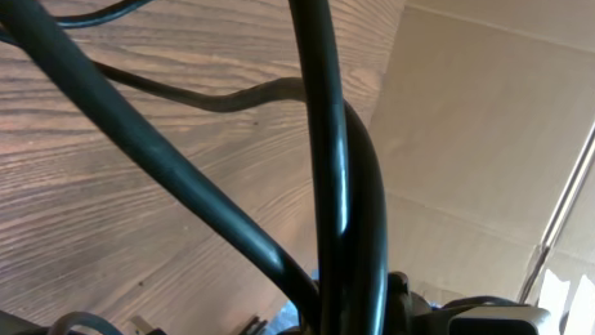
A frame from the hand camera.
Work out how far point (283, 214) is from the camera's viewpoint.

22.9 inches

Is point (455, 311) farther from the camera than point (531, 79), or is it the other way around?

point (531, 79)

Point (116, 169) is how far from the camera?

10.4 inches

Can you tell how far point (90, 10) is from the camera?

8.5 inches

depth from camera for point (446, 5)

32.0 inches

